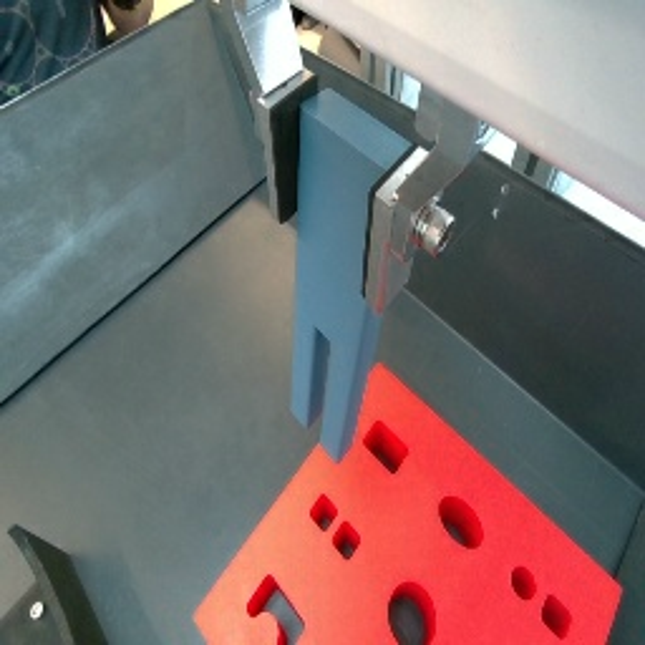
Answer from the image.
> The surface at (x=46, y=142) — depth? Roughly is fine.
~467 mm.
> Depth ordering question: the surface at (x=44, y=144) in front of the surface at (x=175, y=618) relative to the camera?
No.
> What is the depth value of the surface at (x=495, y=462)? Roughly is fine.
~385 mm.
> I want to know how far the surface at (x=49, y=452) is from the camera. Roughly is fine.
~413 mm.
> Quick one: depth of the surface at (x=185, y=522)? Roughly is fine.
~374 mm.
